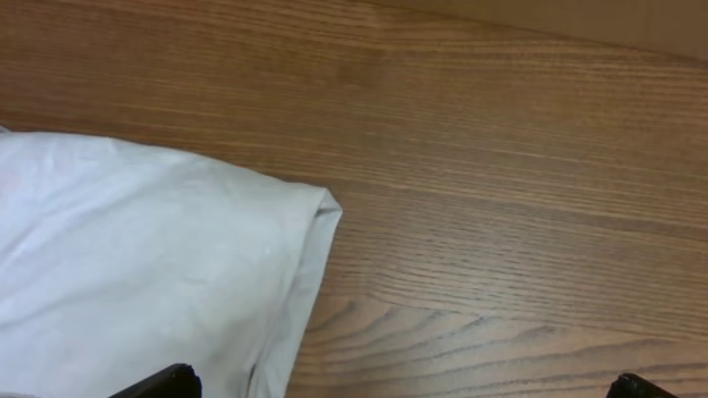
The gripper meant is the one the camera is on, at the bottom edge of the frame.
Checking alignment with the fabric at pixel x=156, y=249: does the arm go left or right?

Left!

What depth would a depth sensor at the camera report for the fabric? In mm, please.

I'd estimate 259 millimeters.

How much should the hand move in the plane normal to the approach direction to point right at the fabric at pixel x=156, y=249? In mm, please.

Move 151 millimeters left and 48 millimeters down.

